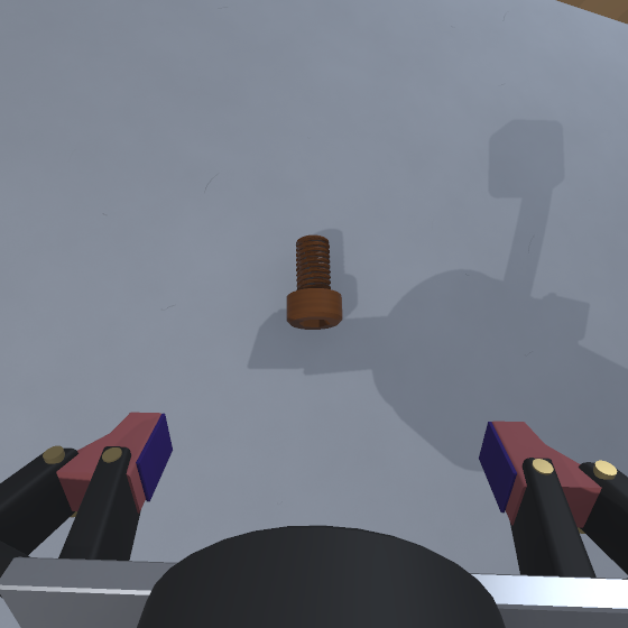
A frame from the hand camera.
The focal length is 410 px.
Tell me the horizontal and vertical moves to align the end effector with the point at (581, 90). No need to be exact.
22 centimeters right; 10 centimeters up
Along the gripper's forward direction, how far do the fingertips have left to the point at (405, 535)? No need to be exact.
5 centimeters
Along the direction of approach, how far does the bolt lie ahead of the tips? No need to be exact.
11 centimeters
